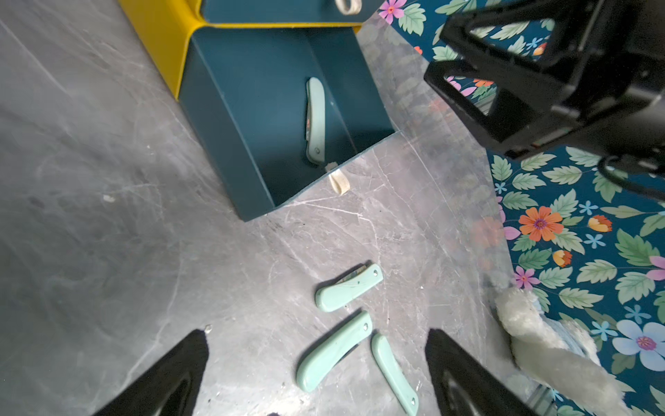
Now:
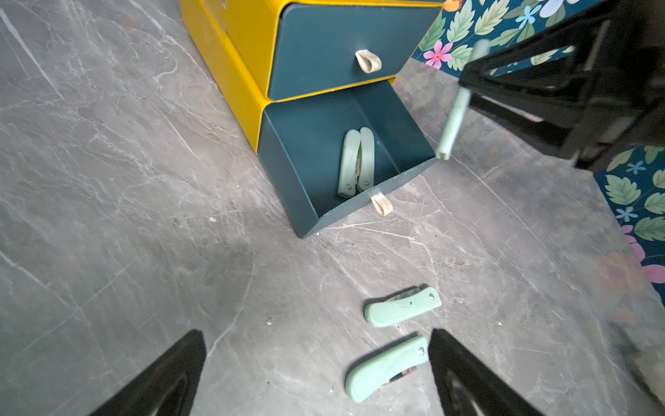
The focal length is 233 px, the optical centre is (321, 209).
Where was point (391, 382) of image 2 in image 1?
[339, 362]
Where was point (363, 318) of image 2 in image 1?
[314, 304]
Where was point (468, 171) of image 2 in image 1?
[408, 145]
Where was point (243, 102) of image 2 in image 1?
[151, 12]
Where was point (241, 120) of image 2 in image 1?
[147, 40]
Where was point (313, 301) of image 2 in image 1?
[261, 295]
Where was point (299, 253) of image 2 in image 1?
[243, 239]
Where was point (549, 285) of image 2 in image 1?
[454, 249]
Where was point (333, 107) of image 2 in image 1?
[282, 48]
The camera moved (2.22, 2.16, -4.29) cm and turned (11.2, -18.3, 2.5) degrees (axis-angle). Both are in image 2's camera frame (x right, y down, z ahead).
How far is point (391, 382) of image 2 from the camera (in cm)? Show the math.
Same point in image 1: (339, 362)
Lens distortion: small, but non-square pixels can throw off triangulation
Estimated depth: about 22.0 cm
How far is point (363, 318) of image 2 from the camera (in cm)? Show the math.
Same point in image 1: (314, 304)
Lens distortion: small, but non-square pixels can throw off triangulation
Estimated depth: about 23.6 cm
